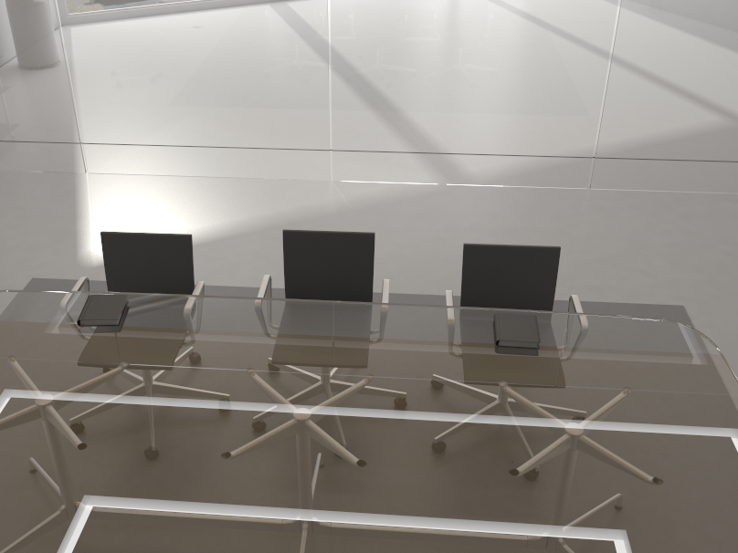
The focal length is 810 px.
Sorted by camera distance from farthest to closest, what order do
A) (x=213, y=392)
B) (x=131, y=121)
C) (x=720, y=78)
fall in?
(x=131, y=121)
(x=720, y=78)
(x=213, y=392)

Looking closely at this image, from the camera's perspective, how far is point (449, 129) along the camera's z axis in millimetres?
5753

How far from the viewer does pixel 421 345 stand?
307cm

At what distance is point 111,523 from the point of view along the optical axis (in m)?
2.31

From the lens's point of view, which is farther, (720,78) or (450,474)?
(720,78)

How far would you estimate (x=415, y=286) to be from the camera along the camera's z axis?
479cm

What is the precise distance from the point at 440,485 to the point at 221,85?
398 centimetres

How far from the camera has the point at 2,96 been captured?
581cm

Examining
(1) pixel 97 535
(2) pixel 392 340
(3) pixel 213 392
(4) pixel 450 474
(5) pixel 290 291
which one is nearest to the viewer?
(1) pixel 97 535

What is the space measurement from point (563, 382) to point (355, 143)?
3340mm

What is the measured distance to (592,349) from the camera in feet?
10.0

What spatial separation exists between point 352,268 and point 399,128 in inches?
91.0

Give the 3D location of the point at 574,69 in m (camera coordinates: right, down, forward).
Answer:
(1.38, -1.39, 5.49)

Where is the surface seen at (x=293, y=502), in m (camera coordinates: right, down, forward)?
(-0.22, 0.67, 2.39)

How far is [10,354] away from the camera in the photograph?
2.98 m

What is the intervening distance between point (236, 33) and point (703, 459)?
4.14m

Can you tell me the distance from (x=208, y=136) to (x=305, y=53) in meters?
0.96

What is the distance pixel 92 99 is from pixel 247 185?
1.27 metres

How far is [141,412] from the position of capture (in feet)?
8.93

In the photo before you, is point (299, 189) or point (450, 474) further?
point (299, 189)

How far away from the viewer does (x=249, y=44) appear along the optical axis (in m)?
5.51

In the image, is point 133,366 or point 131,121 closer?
point 133,366

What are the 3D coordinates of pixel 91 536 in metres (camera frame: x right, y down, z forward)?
(-0.78, 0.74, 2.27)
